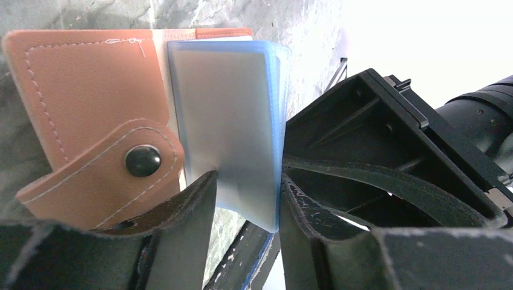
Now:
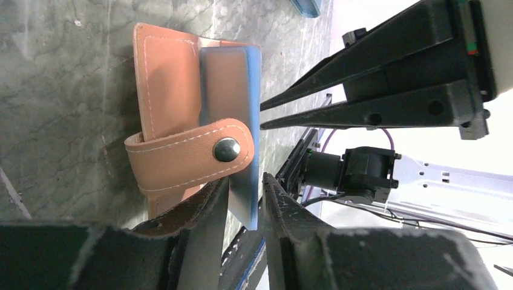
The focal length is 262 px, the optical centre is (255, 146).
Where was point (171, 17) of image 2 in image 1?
[65, 8]
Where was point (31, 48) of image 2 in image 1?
out of view
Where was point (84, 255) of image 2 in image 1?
on the gripper
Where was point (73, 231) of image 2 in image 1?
on the gripper
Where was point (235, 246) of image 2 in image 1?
[230, 257]
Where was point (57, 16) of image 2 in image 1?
out of view
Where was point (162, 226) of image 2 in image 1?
on the gripper
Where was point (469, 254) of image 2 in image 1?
on the gripper
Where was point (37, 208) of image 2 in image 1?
out of view
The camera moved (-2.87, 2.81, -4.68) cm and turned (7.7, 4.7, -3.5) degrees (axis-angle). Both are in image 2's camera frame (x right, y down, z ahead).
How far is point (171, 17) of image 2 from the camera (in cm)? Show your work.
Same point in image 1: (65, 8)
Lens distortion: small
Without the rotation = (65, 8) rotated by (-7.7, -4.7, 3.5) degrees = (52, 32)
Shift in x = 52 − 171 = -119 px
Pixels from centre = 52 − 255 = -203 px
Depth = (focal length × move right − pixels from centre × move ahead) / shift = (262 × (-2.87) − (-203) × (-4.68)) / (-119) = (-751.94 − 950.04) / (-119) = -1701.98 / (-119) = 14.3 cm
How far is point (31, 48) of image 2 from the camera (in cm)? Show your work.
Same point in image 1: out of view, so can't triangulate
Depth by eye ≈ 8.8 cm
